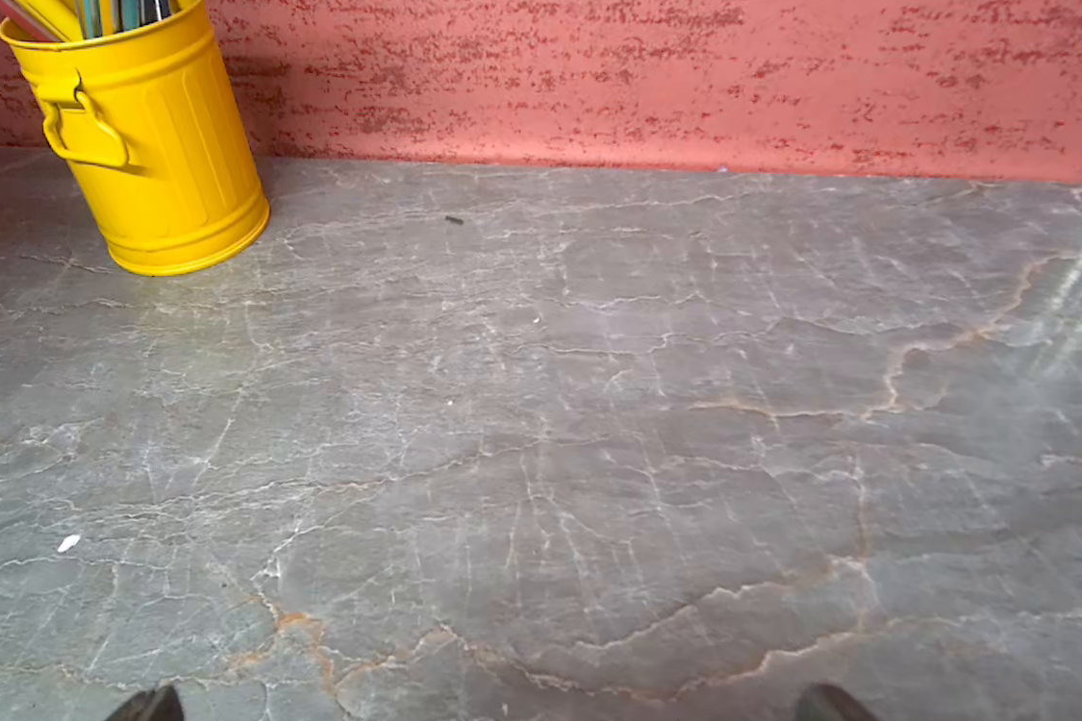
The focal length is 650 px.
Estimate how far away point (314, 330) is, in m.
0.314
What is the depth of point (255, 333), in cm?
31.4
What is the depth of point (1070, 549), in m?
0.212
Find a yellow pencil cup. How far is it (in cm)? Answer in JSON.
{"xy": [144, 129], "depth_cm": 30.4}
